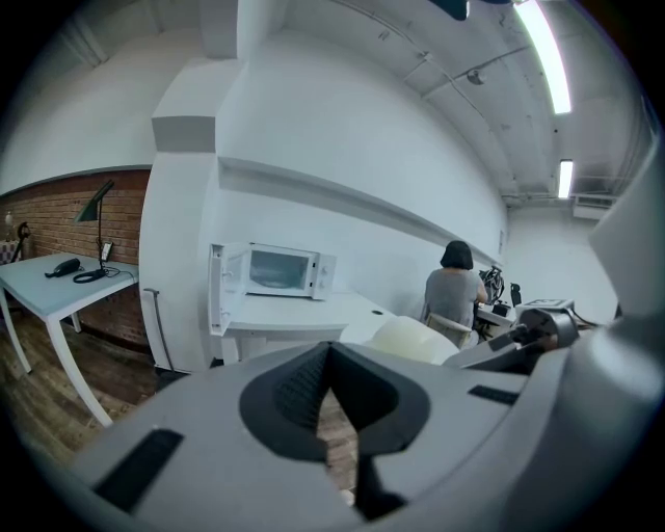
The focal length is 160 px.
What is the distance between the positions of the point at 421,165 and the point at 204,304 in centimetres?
206.9

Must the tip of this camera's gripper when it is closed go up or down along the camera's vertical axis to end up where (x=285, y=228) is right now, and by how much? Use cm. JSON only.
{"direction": "up", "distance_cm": 31.5}

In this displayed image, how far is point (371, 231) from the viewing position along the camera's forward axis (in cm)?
129.4

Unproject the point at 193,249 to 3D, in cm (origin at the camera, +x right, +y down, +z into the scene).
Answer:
(-73.8, -8.8, 67.4)

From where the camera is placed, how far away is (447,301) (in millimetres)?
1019

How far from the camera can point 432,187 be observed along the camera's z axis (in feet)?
4.307

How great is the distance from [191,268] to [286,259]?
538mm

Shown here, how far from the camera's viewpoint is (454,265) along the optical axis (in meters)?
1.058

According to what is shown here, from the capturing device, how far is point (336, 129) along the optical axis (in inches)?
34.67

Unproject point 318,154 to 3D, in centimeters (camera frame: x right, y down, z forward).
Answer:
(-8.8, -71.4, 87.2)

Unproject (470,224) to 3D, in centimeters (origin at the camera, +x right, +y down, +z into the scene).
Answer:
(191.0, -57.6, 172.7)

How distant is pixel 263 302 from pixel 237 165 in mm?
853

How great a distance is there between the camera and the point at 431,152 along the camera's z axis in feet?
4.139

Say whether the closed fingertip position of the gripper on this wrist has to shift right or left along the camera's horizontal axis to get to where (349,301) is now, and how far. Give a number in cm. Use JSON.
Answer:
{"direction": "right", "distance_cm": 9.4}

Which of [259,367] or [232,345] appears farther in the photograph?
[232,345]

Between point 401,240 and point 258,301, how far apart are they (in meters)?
1.342

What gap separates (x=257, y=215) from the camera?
945mm

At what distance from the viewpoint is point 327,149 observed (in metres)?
0.887

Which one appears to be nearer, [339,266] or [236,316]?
[236,316]

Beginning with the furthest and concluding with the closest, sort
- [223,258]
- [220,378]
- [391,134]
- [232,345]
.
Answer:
[391,134]
[232,345]
[223,258]
[220,378]

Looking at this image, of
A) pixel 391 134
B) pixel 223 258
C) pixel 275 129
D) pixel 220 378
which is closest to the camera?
pixel 220 378

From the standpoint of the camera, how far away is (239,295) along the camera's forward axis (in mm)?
556

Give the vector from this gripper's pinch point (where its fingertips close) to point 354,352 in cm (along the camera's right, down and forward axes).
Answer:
(0.6, 0.0, -2.1)

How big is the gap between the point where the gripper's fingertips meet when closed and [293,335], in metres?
0.494

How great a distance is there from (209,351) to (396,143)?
85.51 inches

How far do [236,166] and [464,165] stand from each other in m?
2.665

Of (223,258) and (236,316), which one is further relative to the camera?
(236,316)
